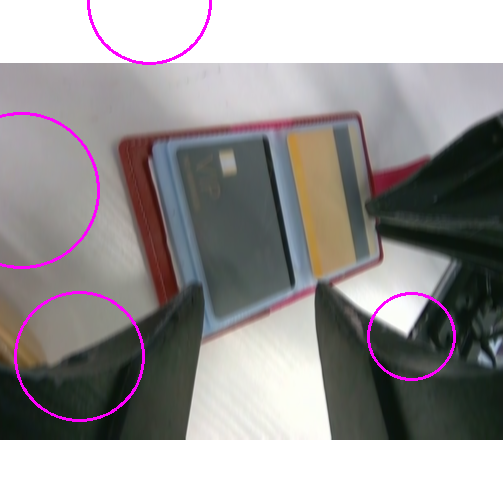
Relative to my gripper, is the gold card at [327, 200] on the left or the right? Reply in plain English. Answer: Measured against the claw, the gold card at [327, 200] lies right.
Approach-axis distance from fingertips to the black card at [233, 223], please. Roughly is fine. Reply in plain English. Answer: Measured along the approach axis, the fingertips are short of the black card at [233, 223] by 41 mm.
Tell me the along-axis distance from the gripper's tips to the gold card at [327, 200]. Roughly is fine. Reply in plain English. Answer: The approach depth from the fingertips to the gold card at [327, 200] is about 74 mm.
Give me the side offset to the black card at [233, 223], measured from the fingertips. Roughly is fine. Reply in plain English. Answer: The sideways correction needed to align the end effector with the black card at [233, 223] is 12 mm left.
